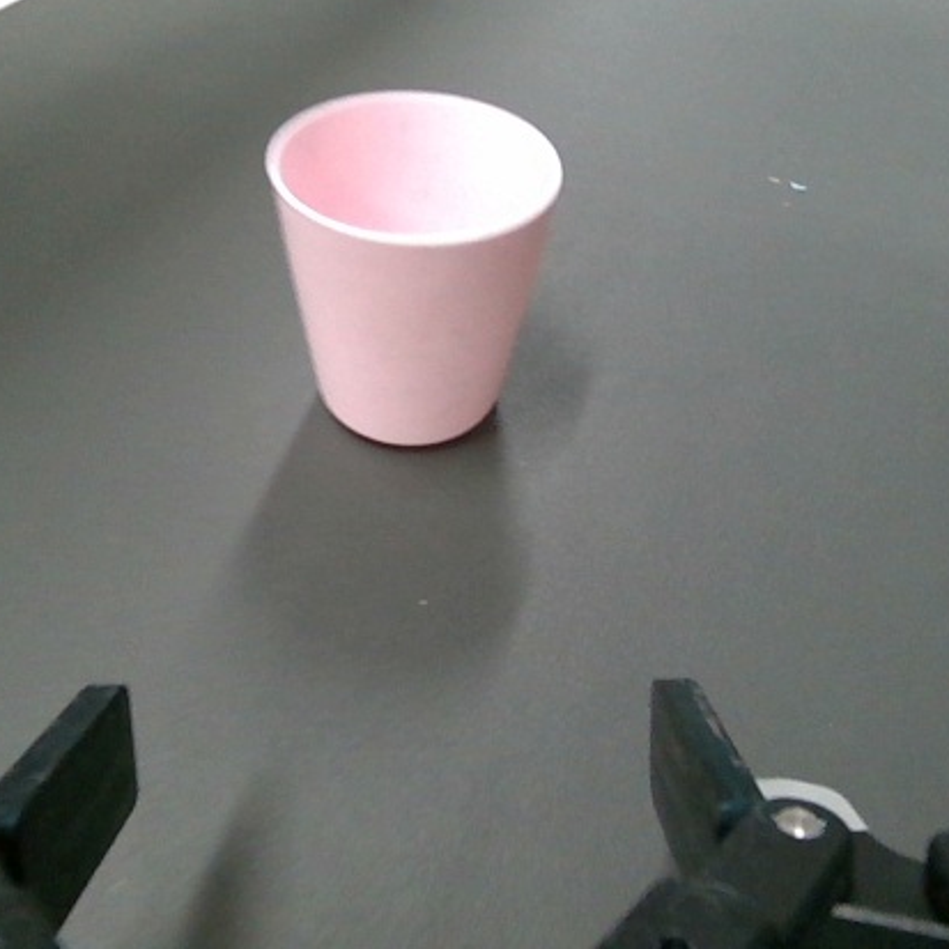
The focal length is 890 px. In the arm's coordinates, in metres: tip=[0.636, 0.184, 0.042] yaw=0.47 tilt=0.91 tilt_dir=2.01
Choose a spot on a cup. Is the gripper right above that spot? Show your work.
Cup: pixel (412, 260)
Going straight down, the gripper lands at: (399, 823)
Gap right in the image ≈ 0.001 m
Gap up in the image ≈ 0.098 m
Image right, in the arm's axes = (cos(yaw), sin(yaw)) = (cos(0.47), sin(0.47)) = (0.892, 0.453)
Image up, in the arm's axes = (-sin(yaw), cos(yaw)) = (-0.453, 0.892)
Move = gap right · image right + gap up · image up = 0.001 · (0.892, 0.453) + 0.098 · (-0.453, 0.892) = (-0.044, 0.088) m
Target = tip + move = (0.636, 0.184) + (-0.044, 0.088) = (0.592, 0.272) m
Distance to move = √((-0.044)² + 0.088²) = 0.098 m
Lined up (within 0.02 m)? 0.098 ≥ 0.02, so no
